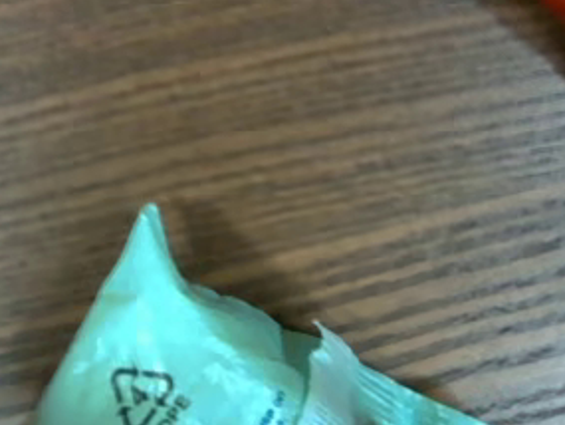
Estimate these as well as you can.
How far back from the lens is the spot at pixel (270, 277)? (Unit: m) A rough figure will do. ~0.11 metres.
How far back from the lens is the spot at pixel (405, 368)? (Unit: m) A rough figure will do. ~0.12 metres.
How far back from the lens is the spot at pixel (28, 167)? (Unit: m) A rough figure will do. ~0.10 metres.
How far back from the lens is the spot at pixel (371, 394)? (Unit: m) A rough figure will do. ~0.11 metres.
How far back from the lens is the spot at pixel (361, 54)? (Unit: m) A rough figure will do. ~0.11 metres.
